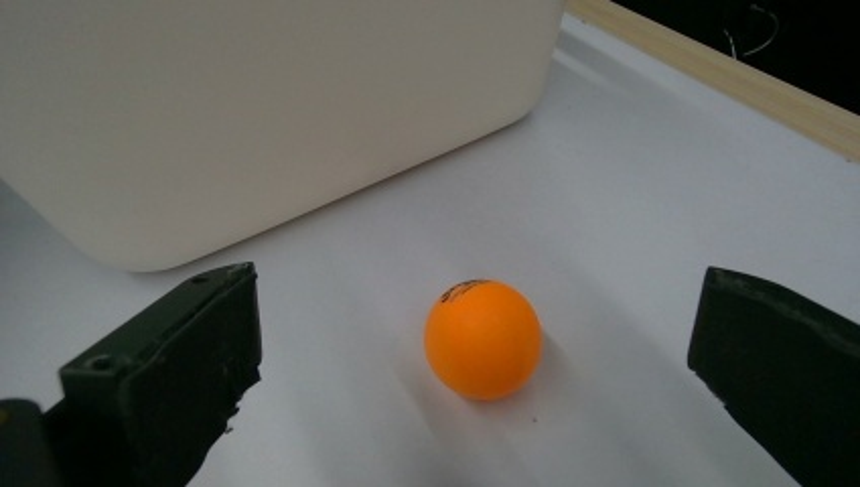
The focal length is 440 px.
**Estimate the orange ball at (x=481, y=331)'s real width, not how big it looks in the image. I need it in inches. Format: JSON**
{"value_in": 1.5}

